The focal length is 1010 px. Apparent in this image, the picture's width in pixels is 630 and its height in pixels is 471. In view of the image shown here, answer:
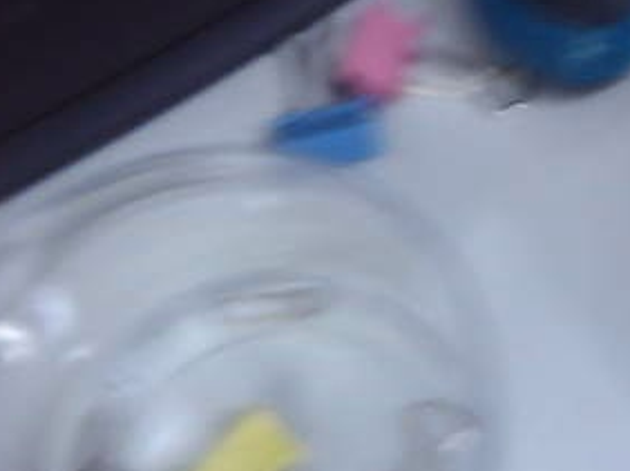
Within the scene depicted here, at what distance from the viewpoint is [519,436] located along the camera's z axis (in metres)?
0.232

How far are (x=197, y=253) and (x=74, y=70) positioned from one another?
0.055m

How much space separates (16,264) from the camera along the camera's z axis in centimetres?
27.4

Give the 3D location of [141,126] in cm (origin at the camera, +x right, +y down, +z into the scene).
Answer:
(-4.5, -2.9, 28.7)

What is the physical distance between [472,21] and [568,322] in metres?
0.088

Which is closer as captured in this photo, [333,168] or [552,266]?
[552,266]

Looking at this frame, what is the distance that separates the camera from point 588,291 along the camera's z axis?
24.6cm

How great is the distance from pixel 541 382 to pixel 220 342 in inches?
3.13

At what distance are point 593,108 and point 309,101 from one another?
3.02 inches

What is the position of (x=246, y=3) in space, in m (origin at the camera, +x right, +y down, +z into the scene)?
(-0.017, -0.061, 0.282)

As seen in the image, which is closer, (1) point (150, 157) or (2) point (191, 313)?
(2) point (191, 313)

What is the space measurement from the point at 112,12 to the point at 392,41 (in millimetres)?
72

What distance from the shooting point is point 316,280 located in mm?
259

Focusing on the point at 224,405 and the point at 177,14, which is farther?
the point at 177,14

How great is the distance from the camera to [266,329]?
0.837 ft

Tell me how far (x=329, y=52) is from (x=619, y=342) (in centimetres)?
11.4

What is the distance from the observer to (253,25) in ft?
0.921

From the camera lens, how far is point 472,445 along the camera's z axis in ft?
0.766

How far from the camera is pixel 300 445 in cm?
23.8

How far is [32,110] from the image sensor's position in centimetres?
27.2

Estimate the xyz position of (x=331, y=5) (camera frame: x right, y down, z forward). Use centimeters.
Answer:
(0.5, -6.3, 28.7)
